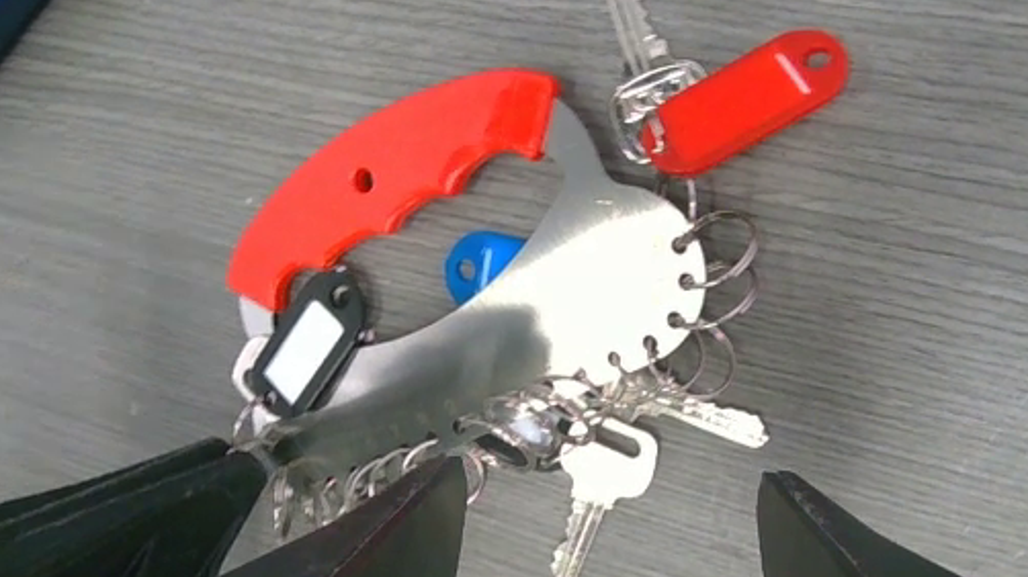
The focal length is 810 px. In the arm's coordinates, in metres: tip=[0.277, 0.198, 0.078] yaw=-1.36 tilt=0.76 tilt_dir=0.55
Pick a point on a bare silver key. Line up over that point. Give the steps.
Bare silver key: pixel (607, 477)
Where the gripper would land: (682, 422)
Gap right in the image: about -0.021 m
Gap up in the image: about -0.016 m
Image right, in the arm's axes = (cos(yaw), sin(yaw)) = (cos(-1.36), sin(-1.36)) = (0.209, -0.978)
Image up, in the arm's axes = (-sin(yaw), cos(yaw)) = (0.978, 0.209)
Move = gap right * image right + gap up * image up = -0.021 * (0.209, -0.978) + (-0.016) * (0.978, 0.209) = (-0.020, 0.017) m
Goal = tip + move = (0.277, 0.198) + (-0.020, 0.017) = (0.257, 0.215) m
Distance to move = sqrt((-0.020)^2 + 0.017^2) = 0.026 m
Lined up before the move (within 0.02 m)? 0.026 >= 0.02, so no
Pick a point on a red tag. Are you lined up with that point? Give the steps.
Red tag: pixel (797, 72)
Where the gripper would land: (682, 422)
Gap right in the image: about 0.027 m
Gap up in the image: about 0.082 m
Image right, in the arm's axes = (cos(yaw), sin(yaw)) = (cos(-1.36), sin(-1.36)) = (0.209, -0.978)
Image up, in the arm's axes = (-sin(yaw), cos(yaw)) = (0.978, 0.209)
Move = gap right * image right + gap up * image up = 0.027 * (0.209, -0.978) + 0.082 * (0.978, 0.209) = (0.086, -0.009) m
Goal = tip + move = (0.277, 0.198) + (0.086, -0.009) = (0.363, 0.189) m
Distance to move = sqrt(0.086^2 + (-0.009)^2) = 0.086 m
Lined up (within 0.02 m)? 0.086 >= 0.02, so no
